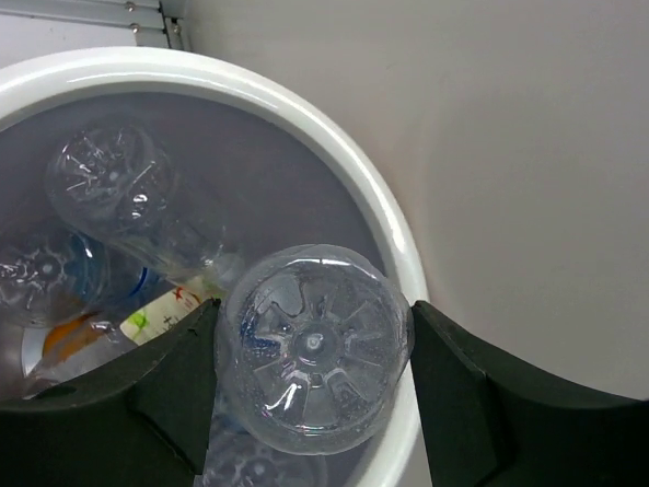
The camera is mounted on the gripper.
Depth-wise, how much farther is the surface at (20, 370) than the surface at (584, 281) in cm? Use a full sentence.
Answer: The front-to-back separation from the surface at (584, 281) back to the surface at (20, 370) is 14.4cm.
Which one is closer to the lens, the surface at (448, 366) or the surface at (483, 200), in this image? Use a full sentence.
Answer: In this photo, of the surface at (448, 366) and the surface at (483, 200), the one closer to the camera is the surface at (448, 366).
distance from camera to the surface at (439, 93) in cm? Use a full sentence.
Answer: By my estimate, the surface at (439, 93) is 24.5cm from the camera.
Please give distance of the surface at (439, 93) from the surface at (584, 281). I need it in cm. Use a full sentence.
Answer: distance from the surface at (439, 93) to the surface at (584, 281) is roughly 12.6cm
